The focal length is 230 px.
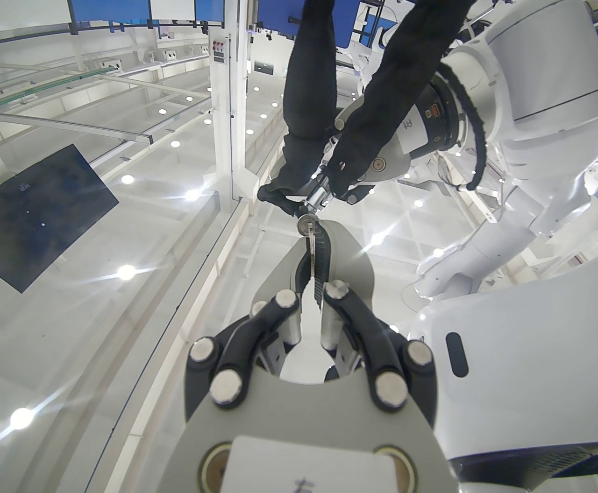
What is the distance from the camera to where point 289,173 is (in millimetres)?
212

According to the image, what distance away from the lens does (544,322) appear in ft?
0.868

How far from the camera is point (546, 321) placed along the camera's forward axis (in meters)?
0.264

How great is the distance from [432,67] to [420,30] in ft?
0.069

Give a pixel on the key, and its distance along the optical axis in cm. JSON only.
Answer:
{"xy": [313, 244], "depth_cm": 13.5}

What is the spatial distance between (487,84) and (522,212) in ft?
0.872

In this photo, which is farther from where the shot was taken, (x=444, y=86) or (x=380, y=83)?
(x=444, y=86)

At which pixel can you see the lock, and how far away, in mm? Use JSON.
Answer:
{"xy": [317, 198], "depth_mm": 188}

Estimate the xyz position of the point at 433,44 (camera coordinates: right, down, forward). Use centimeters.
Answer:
(6.9, -10.6, 11.8)

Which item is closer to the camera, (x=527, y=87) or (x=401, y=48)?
(x=401, y=48)

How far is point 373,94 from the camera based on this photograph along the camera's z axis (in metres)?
0.135

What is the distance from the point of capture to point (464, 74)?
0.622 ft

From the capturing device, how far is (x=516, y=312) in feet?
0.957

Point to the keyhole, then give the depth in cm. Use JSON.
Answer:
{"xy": [305, 225], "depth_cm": 13.7}

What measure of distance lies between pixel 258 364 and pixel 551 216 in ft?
1.474

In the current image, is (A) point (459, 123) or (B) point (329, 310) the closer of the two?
(B) point (329, 310)

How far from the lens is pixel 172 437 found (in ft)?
8.426

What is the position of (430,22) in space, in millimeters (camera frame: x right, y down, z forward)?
(66, -116, 114)

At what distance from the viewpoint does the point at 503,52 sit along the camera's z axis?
0.179 m

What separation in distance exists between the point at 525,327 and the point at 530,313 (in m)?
0.021
